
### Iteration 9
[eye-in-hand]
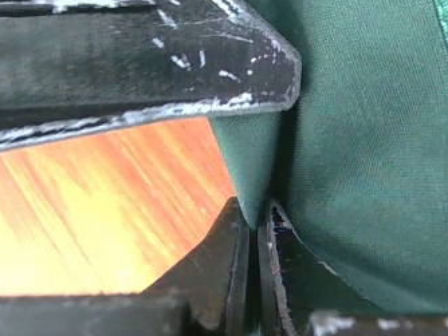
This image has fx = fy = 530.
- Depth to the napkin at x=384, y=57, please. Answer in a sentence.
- Along the camera's viewing axis, the napkin at x=384, y=57 is 0.114 m out.
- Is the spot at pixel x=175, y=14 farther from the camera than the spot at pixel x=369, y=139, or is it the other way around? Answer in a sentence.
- Of the spot at pixel x=175, y=14 and the spot at pixel x=369, y=139, the camera is farther from the spot at pixel x=369, y=139.
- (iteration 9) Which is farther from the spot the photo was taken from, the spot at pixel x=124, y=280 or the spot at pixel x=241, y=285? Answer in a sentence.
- Comparing how far the spot at pixel x=124, y=280 and the spot at pixel x=241, y=285 are from the camera, the farther is the spot at pixel x=124, y=280.
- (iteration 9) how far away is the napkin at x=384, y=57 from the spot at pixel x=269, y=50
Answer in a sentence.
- The distance of the spot at pixel x=269, y=50 from the napkin at x=384, y=57 is about 0.027 m.

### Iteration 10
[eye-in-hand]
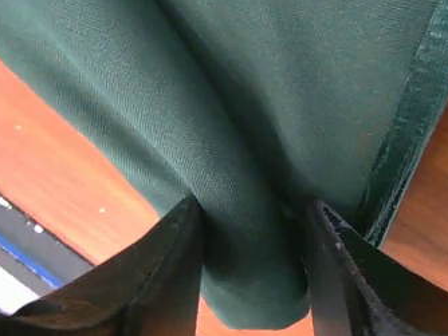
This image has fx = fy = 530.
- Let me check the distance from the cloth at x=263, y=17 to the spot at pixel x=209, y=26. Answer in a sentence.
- The distance of the cloth at x=263, y=17 from the spot at pixel x=209, y=26 is about 0.016 m.
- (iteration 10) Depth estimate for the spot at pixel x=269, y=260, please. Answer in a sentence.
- In camera coordinates, the spot at pixel x=269, y=260 has a depth of 0.141 m.
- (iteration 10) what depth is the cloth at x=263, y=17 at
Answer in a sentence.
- As far as I can tell, the cloth at x=263, y=17 is 0.107 m from the camera.
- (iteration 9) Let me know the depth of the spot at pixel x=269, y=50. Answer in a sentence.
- The camera is separated from the spot at pixel x=269, y=50 by 0.109 m.
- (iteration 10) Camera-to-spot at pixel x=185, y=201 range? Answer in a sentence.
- From the lens, the spot at pixel x=185, y=201 is about 0.139 m away.
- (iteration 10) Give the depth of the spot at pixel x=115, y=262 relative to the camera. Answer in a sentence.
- The camera depth at the spot at pixel x=115, y=262 is 0.100 m.
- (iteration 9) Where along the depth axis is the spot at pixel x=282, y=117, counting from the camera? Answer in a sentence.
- The distance between the lens and the spot at pixel x=282, y=117 is 0.133 m.
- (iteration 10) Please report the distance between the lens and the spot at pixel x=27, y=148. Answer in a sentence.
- In camera coordinates, the spot at pixel x=27, y=148 has a depth of 0.234 m.
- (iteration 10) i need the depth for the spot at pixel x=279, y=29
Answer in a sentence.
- Measured from the camera, the spot at pixel x=279, y=29 is 0.107 m away.
